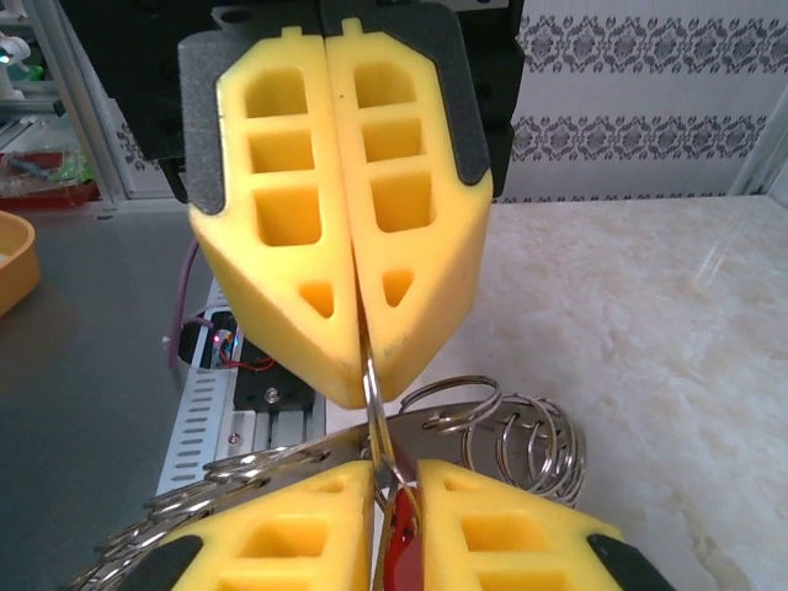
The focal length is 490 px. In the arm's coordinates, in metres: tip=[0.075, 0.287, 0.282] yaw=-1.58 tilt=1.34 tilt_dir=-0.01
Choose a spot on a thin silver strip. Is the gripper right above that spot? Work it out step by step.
Thin silver strip: pixel (369, 405)
Spot straight below the gripper: (397, 483)
Error right in the picture ≈ -0.005 m
Error up in the picture ≈ 0.000 m
Picture right, in the arm's axes = (cos(yaw), sin(yaw)) = (cos(-1.58), sin(-1.58)) = (-0.009, -1.000)
Picture up, in the arm's axes = (-sin(yaw), cos(yaw)) = (1.000, -0.009)
Move = error right × picture right + error up × picture up = -0.005 × (-0.009, -1.000) + 0.000 × (1.000, -0.009) = (0.000, 0.005) m
Target = tip + move = (0.075, 0.287) + (0.000, 0.005) = (0.075, 0.292) m
Length of the move = √(0.000² + 0.005²) = 0.005 m
Lined up (within 0.02 m)? 0.005 < 0.02, so yes
